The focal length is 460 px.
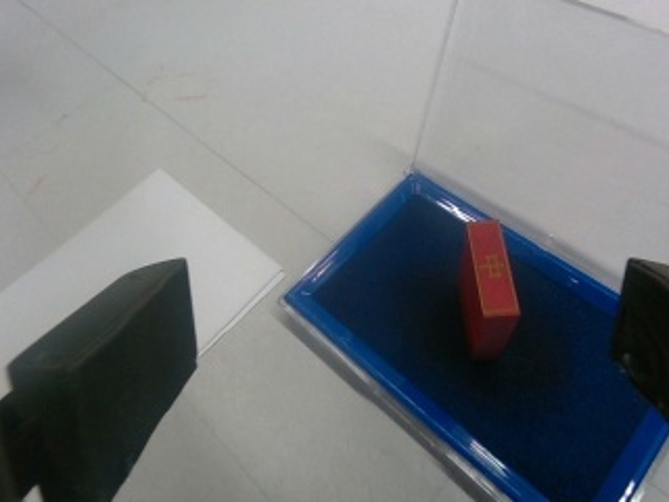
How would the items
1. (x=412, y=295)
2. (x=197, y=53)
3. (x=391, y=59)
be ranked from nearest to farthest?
(x=412, y=295), (x=391, y=59), (x=197, y=53)

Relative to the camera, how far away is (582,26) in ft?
0.846

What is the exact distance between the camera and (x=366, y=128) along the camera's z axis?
24.7 centimetres

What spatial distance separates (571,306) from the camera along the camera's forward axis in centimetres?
16.3

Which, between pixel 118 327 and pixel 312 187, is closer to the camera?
pixel 118 327

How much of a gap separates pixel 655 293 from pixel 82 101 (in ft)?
1.088

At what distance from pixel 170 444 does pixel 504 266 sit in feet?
0.466

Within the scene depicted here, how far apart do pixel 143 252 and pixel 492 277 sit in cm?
17.3

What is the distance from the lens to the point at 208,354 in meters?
0.196

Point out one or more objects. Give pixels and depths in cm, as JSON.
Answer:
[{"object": "small red block", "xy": [490, 287], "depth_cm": 12.7}, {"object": "white card", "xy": [76, 283], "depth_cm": 22.8}, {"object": "shallow blue-lined box", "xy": [410, 346], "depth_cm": 16.6}]

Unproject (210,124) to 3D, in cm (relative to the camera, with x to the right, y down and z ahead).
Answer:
(-7.2, -7.4, 27.0)

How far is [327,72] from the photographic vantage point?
278 mm

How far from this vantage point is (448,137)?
235mm

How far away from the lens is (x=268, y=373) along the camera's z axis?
0.187 meters

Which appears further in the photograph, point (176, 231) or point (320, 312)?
point (176, 231)

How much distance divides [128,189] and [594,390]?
0.241 meters

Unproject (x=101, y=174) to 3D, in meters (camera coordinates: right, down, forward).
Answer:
(-0.131, -0.043, 0.264)

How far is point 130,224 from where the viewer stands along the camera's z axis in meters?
0.241
